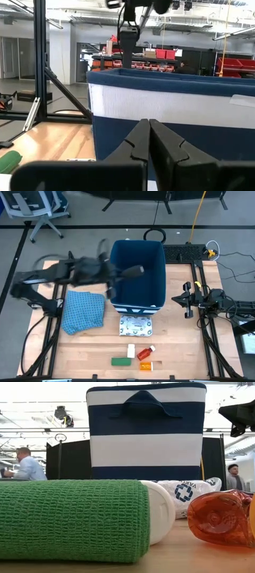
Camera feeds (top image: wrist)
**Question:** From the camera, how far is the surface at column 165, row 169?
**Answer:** 69 mm, roughly.

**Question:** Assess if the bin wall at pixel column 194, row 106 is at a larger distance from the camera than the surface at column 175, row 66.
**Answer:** No.

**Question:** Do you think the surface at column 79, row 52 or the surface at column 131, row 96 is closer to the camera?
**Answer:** Pretty sure it's the surface at column 131, row 96.

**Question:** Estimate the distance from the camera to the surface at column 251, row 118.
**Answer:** The depth is 144 mm.

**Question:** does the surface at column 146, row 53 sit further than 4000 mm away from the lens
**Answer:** No.

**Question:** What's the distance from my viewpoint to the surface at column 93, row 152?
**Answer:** The depth is 517 mm.

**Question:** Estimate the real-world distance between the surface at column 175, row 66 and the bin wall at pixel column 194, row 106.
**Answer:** Approximately 2142 mm.

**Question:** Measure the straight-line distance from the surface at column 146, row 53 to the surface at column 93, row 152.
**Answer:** 1786 mm

